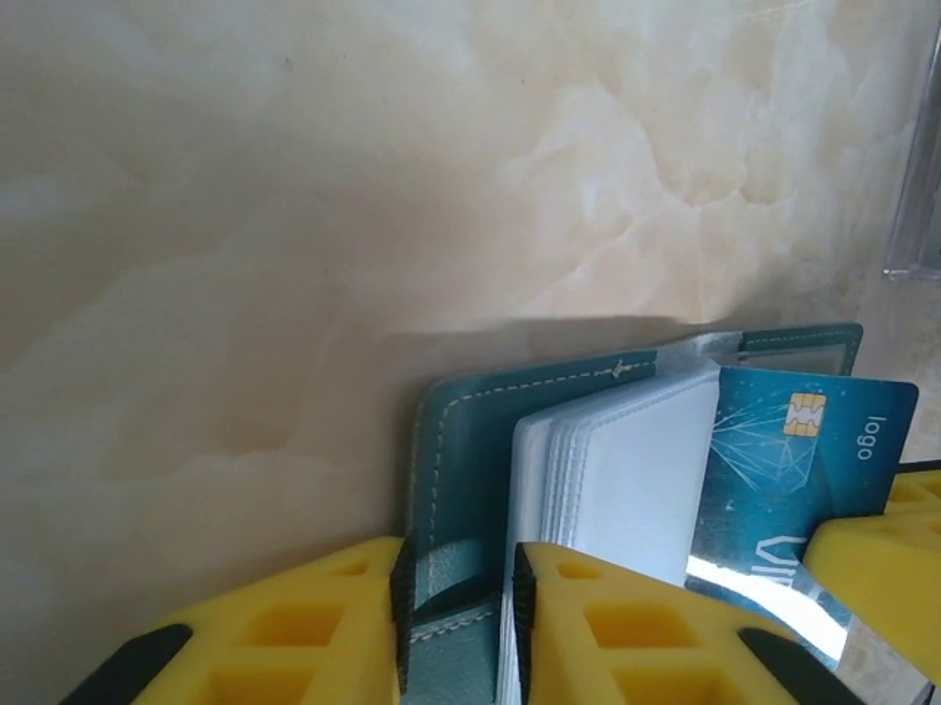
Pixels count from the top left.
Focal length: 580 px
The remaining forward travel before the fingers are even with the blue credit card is 5 centimeters.
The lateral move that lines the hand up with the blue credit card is 8 centimeters to the right.
